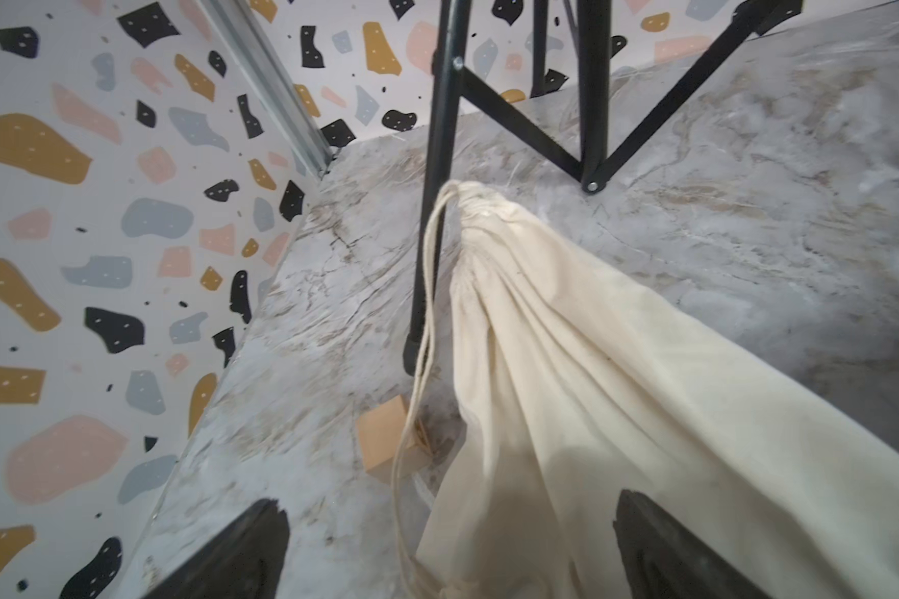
Is the fingertip distance to the small wooden block at <380, 424> shorter than 40 mm?
Options: Yes | No
Answer: No
